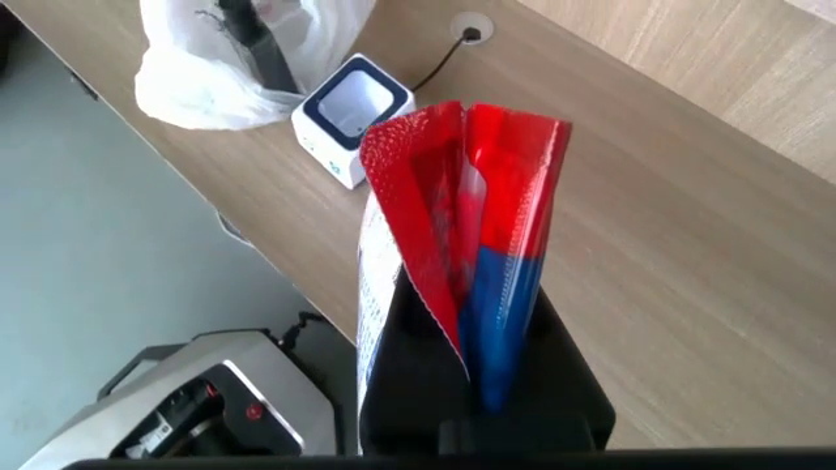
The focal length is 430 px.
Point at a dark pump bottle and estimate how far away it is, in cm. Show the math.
Location: (248, 30)
Opposite edges: (245, 55), (273, 37)
Apparent size = sqrt((273 - 245)^2 + (55 - 37)^2) = 33 px
Actual size ≈ 3.5 cm
Depth = focal length * actual size / apparent size = 430 * 3.5 / 33 = 45.6 cm
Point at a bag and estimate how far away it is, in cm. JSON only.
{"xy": [201, 92], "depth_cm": 46.3}
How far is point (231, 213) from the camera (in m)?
0.47
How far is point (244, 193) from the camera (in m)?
0.48
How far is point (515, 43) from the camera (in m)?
0.56
